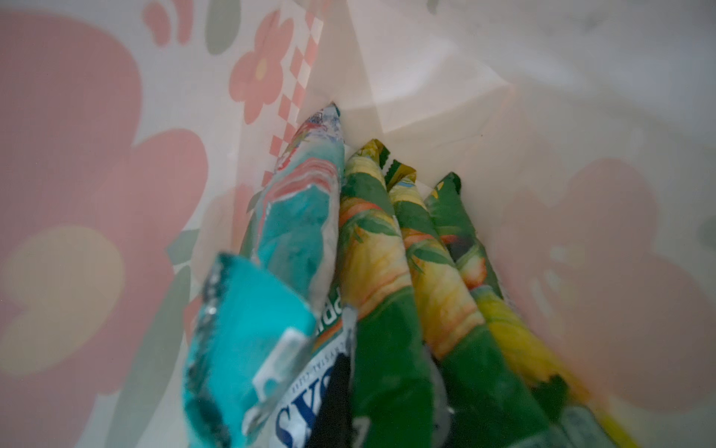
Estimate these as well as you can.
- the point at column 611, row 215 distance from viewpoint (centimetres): 11.3
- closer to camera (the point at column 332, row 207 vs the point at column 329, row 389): point at column 329, row 389
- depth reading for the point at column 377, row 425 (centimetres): 6.1
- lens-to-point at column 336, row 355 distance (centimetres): 9.8
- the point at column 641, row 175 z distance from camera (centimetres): 10.7
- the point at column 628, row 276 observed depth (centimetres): 10.7
